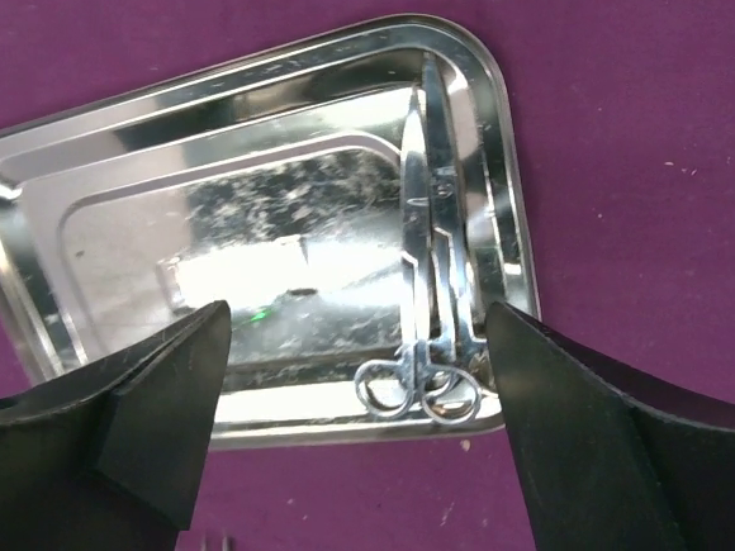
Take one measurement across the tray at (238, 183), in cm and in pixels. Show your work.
Actual size ≈ 17.5 cm
Edges: (205, 70), (314, 442)
Size in the image = √((314 - 205)² + (442 - 70)²) = 388 px
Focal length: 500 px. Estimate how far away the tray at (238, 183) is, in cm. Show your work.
Distance = focal length · actual size / size in the image = 500 · 17.5 / 388 = 22.6 cm
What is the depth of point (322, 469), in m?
0.249
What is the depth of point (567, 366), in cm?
9.4
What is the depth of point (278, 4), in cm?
18.1
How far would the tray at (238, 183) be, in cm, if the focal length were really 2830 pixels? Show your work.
Distance = focal length · actual size / size in the image = 2830 · 17.5 / 388 = 127.6 cm
